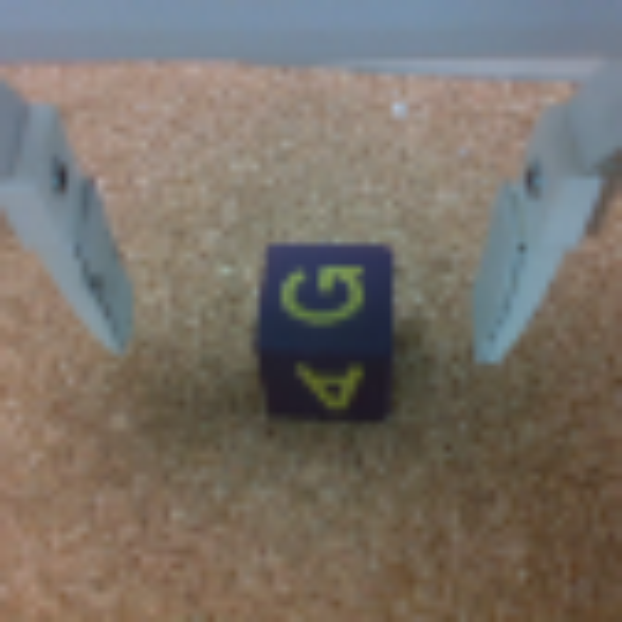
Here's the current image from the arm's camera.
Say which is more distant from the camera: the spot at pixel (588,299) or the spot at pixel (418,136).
The spot at pixel (418,136).

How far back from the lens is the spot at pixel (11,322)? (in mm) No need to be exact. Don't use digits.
Two hundred forty-two millimetres.

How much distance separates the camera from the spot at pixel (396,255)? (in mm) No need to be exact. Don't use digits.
Two hundred fifty-one millimetres.

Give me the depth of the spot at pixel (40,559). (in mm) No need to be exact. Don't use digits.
One hundred ninety-seven millimetres.

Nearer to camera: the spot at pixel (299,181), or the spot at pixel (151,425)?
The spot at pixel (151,425).

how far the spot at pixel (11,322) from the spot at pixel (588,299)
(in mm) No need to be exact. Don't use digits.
One hundred seventy-seven millimetres.

